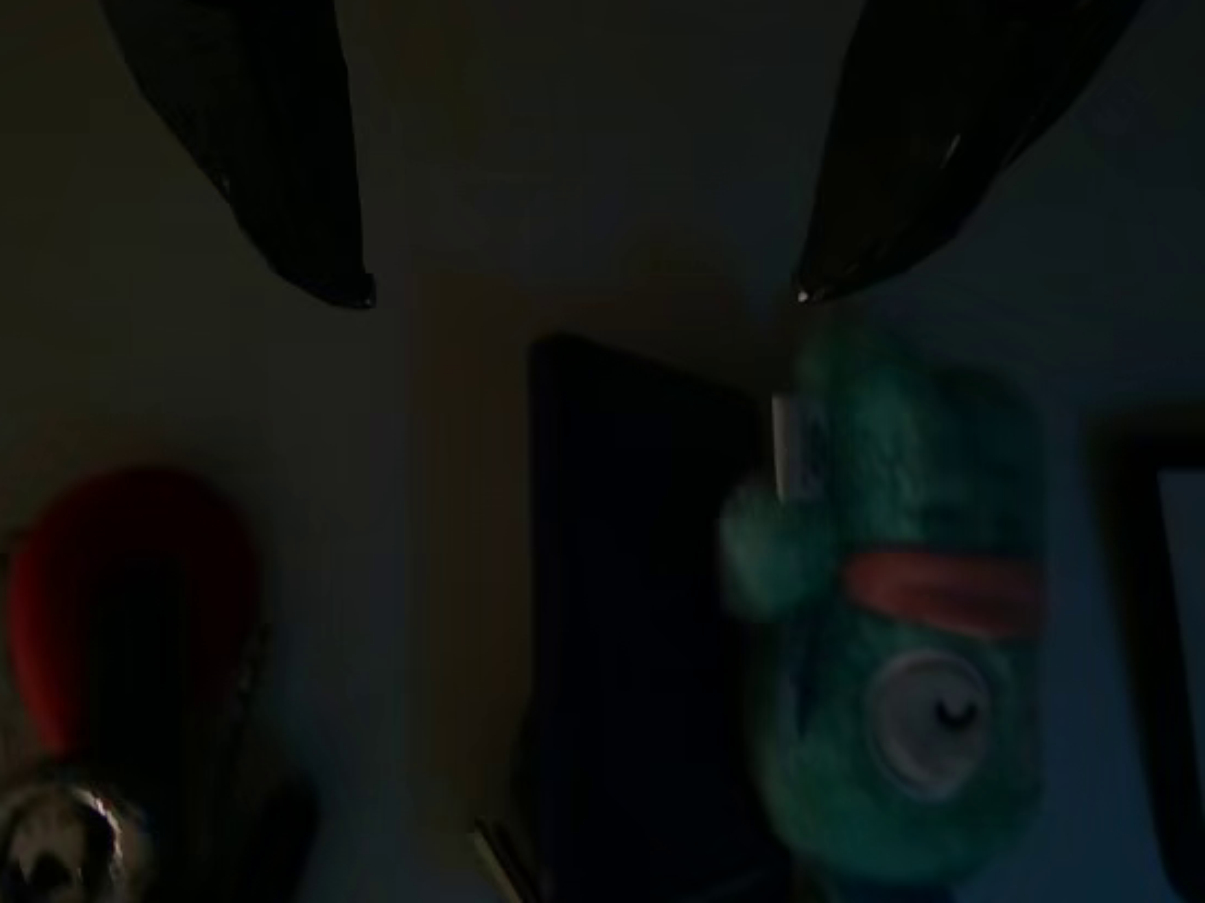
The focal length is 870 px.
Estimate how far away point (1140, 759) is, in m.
0.202
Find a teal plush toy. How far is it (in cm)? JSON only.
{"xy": [886, 584], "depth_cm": 14.6}
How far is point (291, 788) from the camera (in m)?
0.153
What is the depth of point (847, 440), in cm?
15.1
